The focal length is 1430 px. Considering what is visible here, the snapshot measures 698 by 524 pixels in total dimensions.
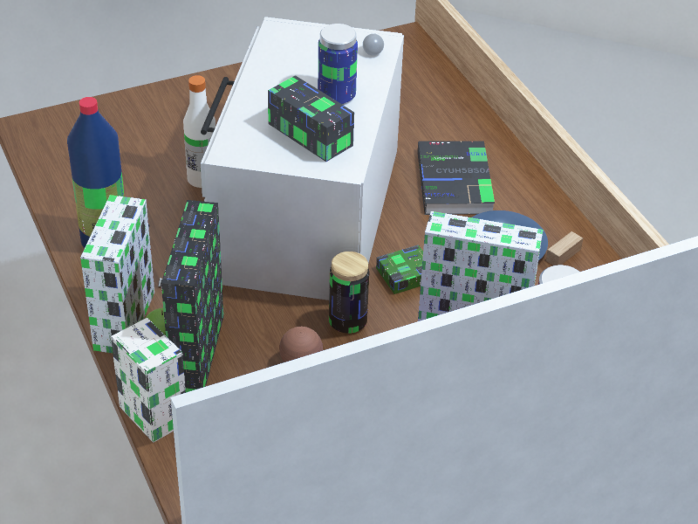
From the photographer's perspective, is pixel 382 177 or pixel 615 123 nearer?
pixel 382 177

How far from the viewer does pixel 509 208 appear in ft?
8.962

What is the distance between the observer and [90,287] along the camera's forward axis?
2326mm

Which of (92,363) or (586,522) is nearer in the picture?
(586,522)

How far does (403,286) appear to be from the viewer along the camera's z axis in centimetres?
254.5

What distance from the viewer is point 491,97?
2.957 m

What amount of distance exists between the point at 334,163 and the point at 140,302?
41.3 centimetres

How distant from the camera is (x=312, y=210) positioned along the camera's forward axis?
2.398 meters

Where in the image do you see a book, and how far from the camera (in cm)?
(455, 177), 275.2 cm

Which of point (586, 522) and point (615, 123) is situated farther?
point (615, 123)

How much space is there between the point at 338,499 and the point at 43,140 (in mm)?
1144

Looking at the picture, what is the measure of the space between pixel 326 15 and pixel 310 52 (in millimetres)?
2342

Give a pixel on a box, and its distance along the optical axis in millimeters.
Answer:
(401, 268), 2557 millimeters

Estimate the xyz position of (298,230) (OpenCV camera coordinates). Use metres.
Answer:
(-0.086, -0.053, 2.436)

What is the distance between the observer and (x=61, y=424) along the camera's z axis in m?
3.529

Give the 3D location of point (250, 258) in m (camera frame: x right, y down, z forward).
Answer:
(-0.172, -0.007, 2.499)

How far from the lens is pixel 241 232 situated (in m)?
2.463

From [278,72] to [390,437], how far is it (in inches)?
32.35

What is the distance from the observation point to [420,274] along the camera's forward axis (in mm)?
2546
